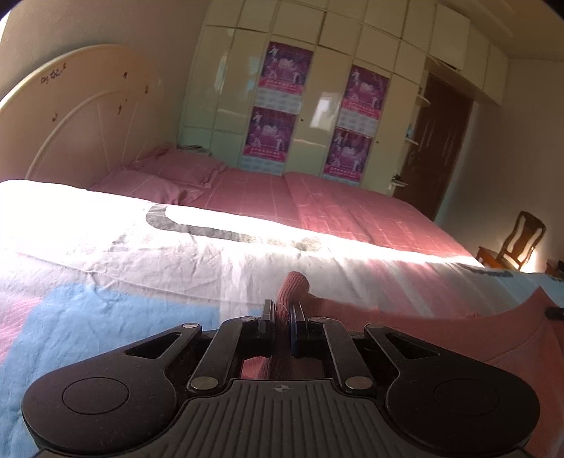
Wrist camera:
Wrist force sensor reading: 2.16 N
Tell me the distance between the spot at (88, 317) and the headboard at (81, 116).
Close to 2.9 ft.
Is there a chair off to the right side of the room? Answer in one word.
Yes
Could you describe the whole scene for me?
This is a bedroom with a bed covered in pink, a rounded cream headboard on the left and tall pale cupboards with pink picture panels along the back wall. In the foreground, a black two-fingered gripper is at a reddish-pink cloth, with white and blue fabric spread out behind it. A wooden chair and a dark door can be seen on the right.
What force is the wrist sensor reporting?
The wrist sensor is reporting a force of 2.16 N.
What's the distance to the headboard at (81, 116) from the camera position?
2.1 ft or so.
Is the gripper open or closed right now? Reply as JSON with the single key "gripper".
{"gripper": "closed"}
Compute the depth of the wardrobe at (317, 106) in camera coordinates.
Close to 6.7 ft.
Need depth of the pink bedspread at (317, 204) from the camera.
The pink bedspread at (317, 204) sits about 4.1 ft away.
